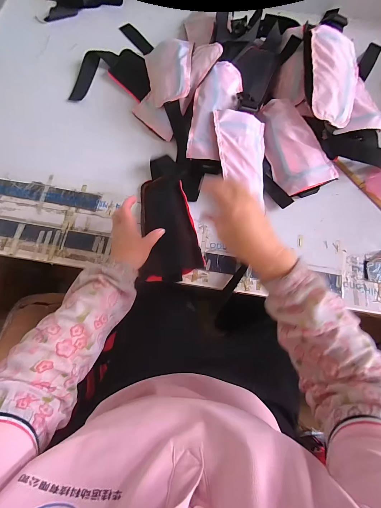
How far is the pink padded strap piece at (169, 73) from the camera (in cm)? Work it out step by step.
Edge pixels: (169, 39), (169, 101)
Physical size ≈ 15.1 cm
Size in the image = 101 - 39 = 62 px
Focal length ≈ 240 px
Distance = focal length × physical size / size in the image = 240 × 15.1 / 62 = 58.5 cm
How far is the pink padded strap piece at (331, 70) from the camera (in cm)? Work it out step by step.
Edge pixels: (334, 28), (333, 127)
Physical size ≈ 22.9 cm
Size in the image = √((334 - 333)² + (127 - 28)²) = 99 px
Distance = focal length × physical size / size in the image = 240 × 22.9 / 99 = 55.5 cm
